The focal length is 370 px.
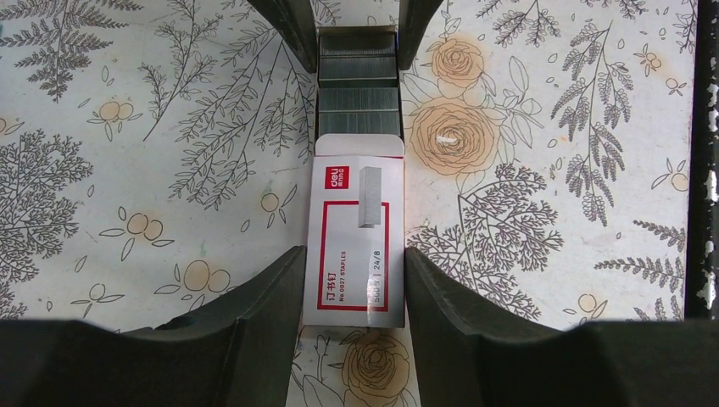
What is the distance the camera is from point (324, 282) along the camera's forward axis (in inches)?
5.35

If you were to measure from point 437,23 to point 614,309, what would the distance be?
156 millimetres

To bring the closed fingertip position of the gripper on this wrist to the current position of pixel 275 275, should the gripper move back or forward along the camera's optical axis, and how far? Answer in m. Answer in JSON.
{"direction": "back", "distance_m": 0.042}

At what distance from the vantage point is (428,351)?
0.096 m

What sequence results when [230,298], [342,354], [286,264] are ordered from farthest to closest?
1. [342,354]
2. [286,264]
3. [230,298]

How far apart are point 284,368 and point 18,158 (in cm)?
16.5

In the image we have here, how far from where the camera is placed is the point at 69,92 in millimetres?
177

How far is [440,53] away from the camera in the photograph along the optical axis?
18.2 centimetres

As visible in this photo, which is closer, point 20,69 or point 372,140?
point 372,140

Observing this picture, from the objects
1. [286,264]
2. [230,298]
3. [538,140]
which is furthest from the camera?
[538,140]

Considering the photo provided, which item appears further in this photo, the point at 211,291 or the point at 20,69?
the point at 20,69

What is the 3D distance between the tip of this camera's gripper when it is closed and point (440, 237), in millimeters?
37

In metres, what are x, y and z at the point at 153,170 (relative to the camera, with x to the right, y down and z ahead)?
(-0.095, -0.017, 0.165)

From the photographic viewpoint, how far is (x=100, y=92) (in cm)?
17.7

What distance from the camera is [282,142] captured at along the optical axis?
0.554 feet

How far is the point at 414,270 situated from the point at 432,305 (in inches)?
1.19

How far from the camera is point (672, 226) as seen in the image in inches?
6.14

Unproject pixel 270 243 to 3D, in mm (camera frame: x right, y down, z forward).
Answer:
(-39, 16, 156)

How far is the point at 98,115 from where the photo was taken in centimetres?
17.3

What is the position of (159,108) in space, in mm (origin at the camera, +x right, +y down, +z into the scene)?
(-97, -47, 174)

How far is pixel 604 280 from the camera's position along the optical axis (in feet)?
0.492

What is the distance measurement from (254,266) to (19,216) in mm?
108

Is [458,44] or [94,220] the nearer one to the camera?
[94,220]

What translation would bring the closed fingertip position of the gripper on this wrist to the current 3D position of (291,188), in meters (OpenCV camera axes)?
(-0.029, -0.027, 0.013)

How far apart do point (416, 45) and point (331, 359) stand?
0.430 feet

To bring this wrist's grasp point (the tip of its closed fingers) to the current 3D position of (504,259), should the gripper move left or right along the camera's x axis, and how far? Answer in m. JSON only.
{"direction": "right", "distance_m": 0.062}

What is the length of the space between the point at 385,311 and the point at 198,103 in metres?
0.131
